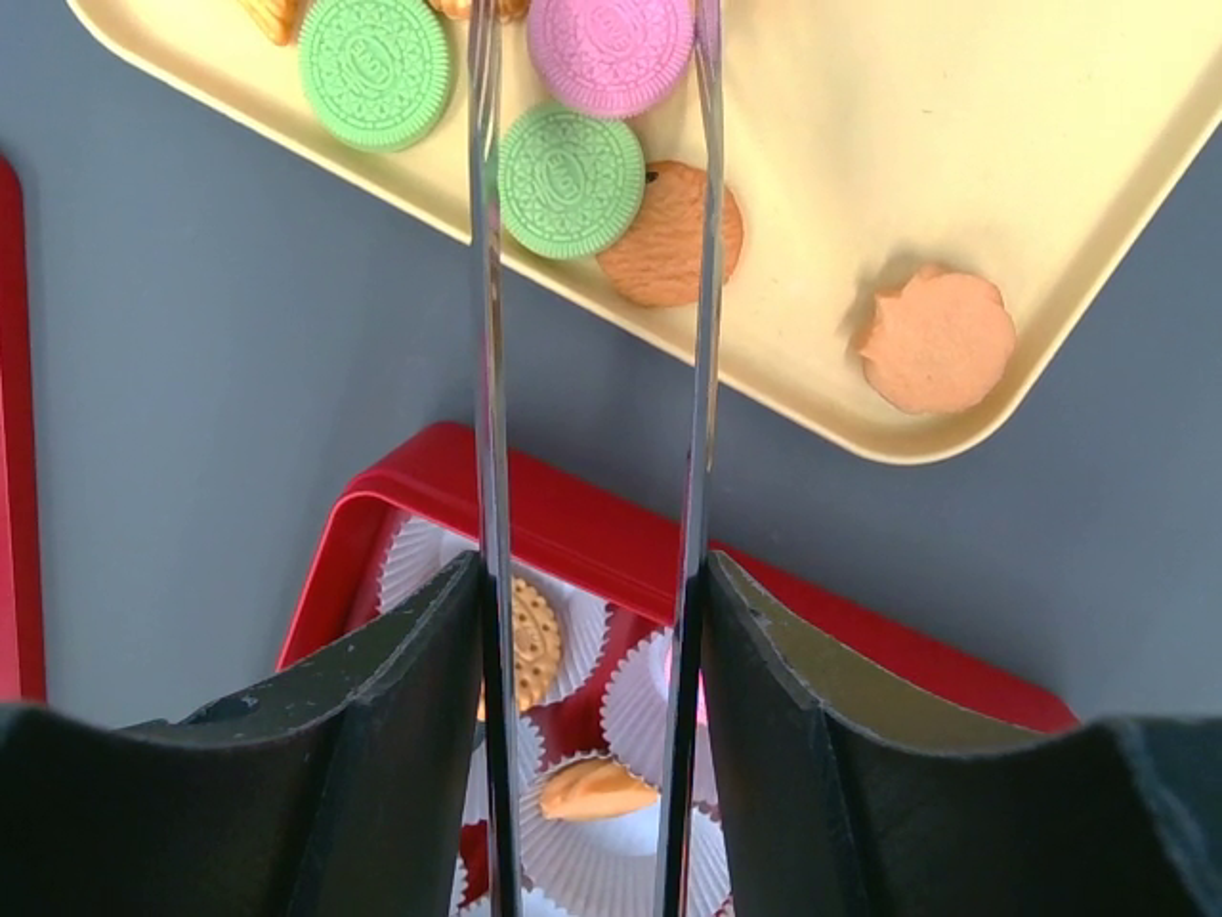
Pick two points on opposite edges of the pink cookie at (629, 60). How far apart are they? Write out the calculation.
True size ≈ 4.1 cm
Opposite edges: (533, 60), (688, 60)
Size in pixels = 688 − 533 = 155 px
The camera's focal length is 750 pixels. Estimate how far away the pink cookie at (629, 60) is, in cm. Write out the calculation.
Distance from the camera = focal length × true size ÷ size in pixels = 750 × 4.1 ÷ 155 = 19.8 cm
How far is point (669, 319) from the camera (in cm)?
22.7
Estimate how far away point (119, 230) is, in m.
0.24
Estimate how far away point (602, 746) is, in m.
0.25
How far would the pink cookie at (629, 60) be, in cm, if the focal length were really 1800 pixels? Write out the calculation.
Distance from the camera = focal length × true size ÷ size in pixels = 1800 × 4.1 ÷ 155 = 47.6 cm
